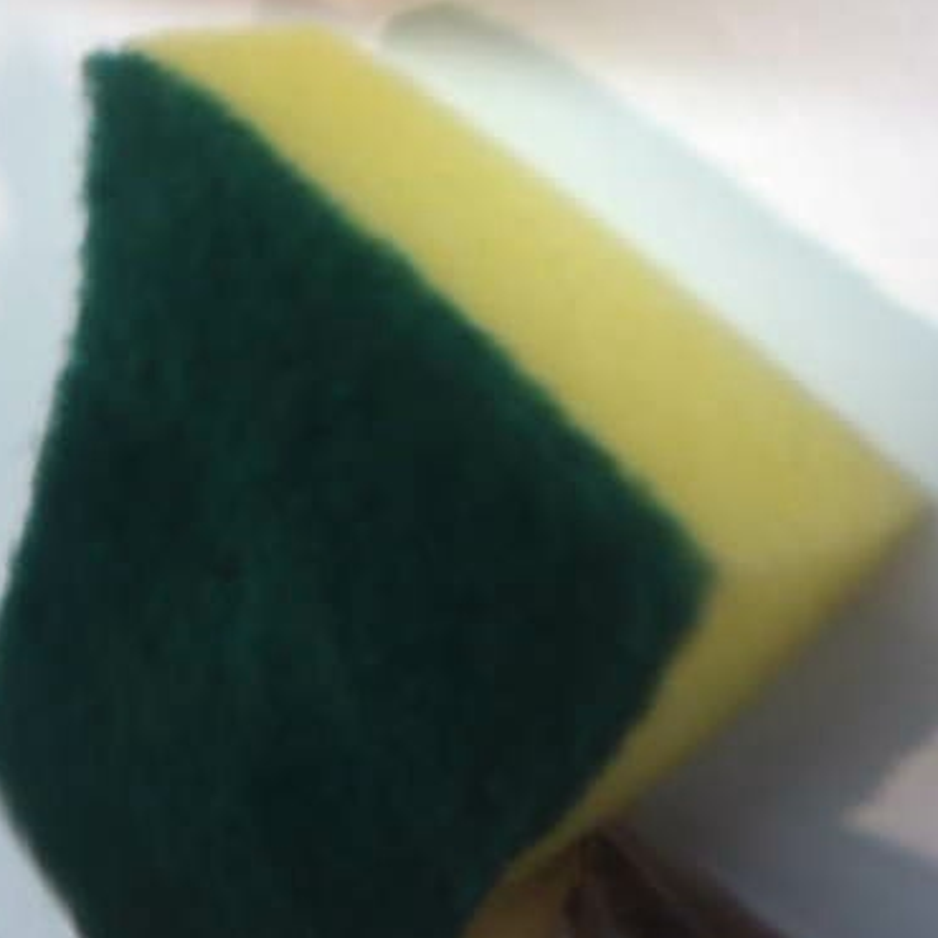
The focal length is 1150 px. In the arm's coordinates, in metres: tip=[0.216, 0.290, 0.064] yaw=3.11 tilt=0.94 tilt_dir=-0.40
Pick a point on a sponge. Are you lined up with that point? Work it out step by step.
Sponge: pixel (429, 520)
Spot straight below the gripper: (278, 811)
Error right in the image ≈ 0.017 m
Error up in the image ≈ 0.032 m
Image right, in the arm's axes = (cos(yaw), sin(yaw)) = (cos(3.11), sin(3.11)) = (-1.000, 0.032)
Image up, in the arm's axes = (-sin(yaw), cos(yaw)) = (-0.032, -1.000)
Move = error right · image right + error up · image up = 0.017 · (-1.000, 0.032) + 0.032 · (-0.032, -1.000) = (-0.018, -0.031) m
Goal = tip + move = (0.216, 0.290) + (-0.018, -0.031) = (0.198, 0.259) m
Length of the move = √((-0.018)² + (-0.031)²) = 0.036 m
Lined up (within 0.02 m)? 0.036 ≥ 0.02, so no
